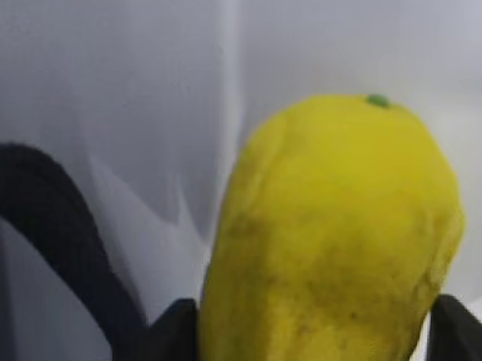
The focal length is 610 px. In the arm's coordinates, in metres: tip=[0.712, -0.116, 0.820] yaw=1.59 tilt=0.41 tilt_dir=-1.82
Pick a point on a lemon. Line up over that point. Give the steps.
Lemon: pixel (330, 272)
Going straight down, the gripper lands at: (309, 339)
Offset right in the picture ≈ 0.008 m
Offset up in the picture ≈ 0.021 m
Picture right, in the arm's axes = (cos(yaw), sin(yaw)) = (cos(1.59), sin(1.59)) = (-0.019, 1.000)
Picture up, in the arm's axes = (-sin(yaw), cos(yaw)) = (-1.000, -0.019)
Move = offset right × picture right + offset up × picture up = 0.008 × (-0.019, 1.000) + 0.021 × (-1.000, -0.019) = (-0.021, 0.008) m
Target = tip + move = (0.712, -0.116) + (-0.021, 0.008) = (0.691, -0.108) m
Length of the move = √((-0.021)² + 0.008²) = 0.022 m
Lined up already (within 0.02 m)? 0.022 ≥ 0.02, so no
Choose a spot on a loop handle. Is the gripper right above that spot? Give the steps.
Loop handle: pixel (0, 234)
Going straight down, the gripper lands at: (309, 339)
Offset right in the picture ≈ -0.093 m
Offset up in the picture ≈ 0.005 m
Picture right, in the arm's axes = (cos(yaw), sin(yaw)) = (cos(1.59), sin(1.59)) = (-0.019, 1.000)
Picture up, in the arm's axes = (-sin(yaw), cos(yaw)) = (-1.000, -0.019)
Move = offset right × picture right + offset up × picture up = -0.093 × (-0.019, 1.000) + 0.005 × (-1.000, -0.019) = (-0.003, -0.093) m
Target = tip + move = (0.712, -0.116) + (-0.003, -0.093) = (0.709, -0.209) m
Length of the move = √((-0.003)² + (-0.093)²) = 0.093 m
Lined up (within 0.02 m)? 0.093 ≥ 0.02, so no
